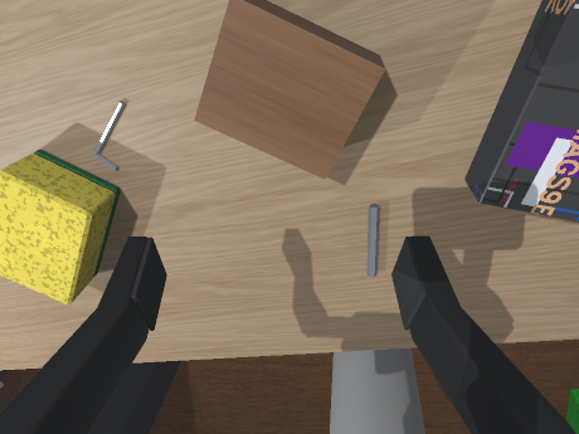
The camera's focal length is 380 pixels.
Guess how far the block @ <286, 84> is from the lens.
A: 0.489m B: 0.170m C: 0.288m D: 0.830m

B

Checking: how far is the sponge @ <50, 224> from my camera right now?
A: 0.370m B: 0.231m C: 0.145m

B

Judging by depth only, is the point at <295, 245> nearer to the viewer than the point at <399, 121>?
A: No B: Yes

A

